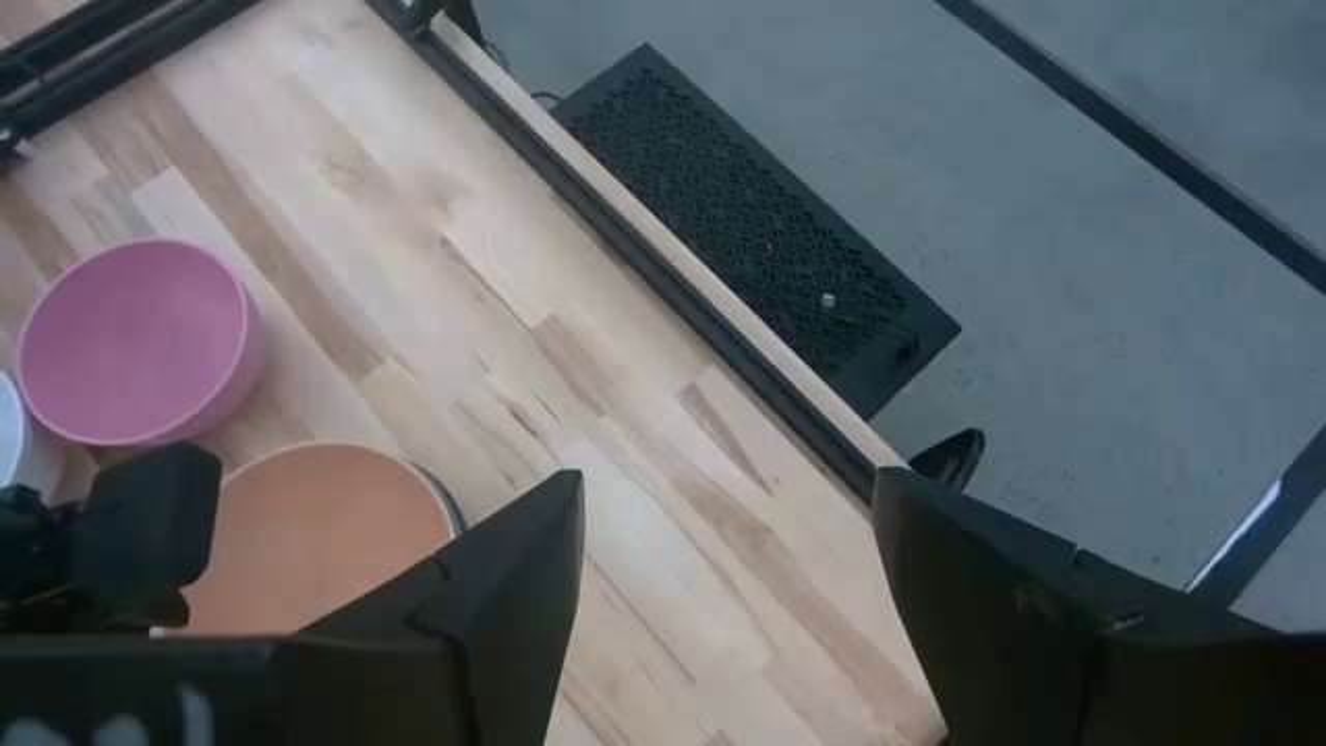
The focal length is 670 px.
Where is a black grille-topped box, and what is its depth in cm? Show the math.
Pixel: (854, 318)
Edge pixels: (603, 74), (913, 374)
Apparent span = √((913 - 603)² + (374 - 74)²) = 431 px
Real span ≈ 59.3 cm
Depth = focal length × real span / apparent span = 670 × 59.3 / 431 = 92.2 cm
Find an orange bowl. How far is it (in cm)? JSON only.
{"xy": [334, 517], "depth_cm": 46.7}
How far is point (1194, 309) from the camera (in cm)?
153.4
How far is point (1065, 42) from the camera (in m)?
1.773
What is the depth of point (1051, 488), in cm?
139.2
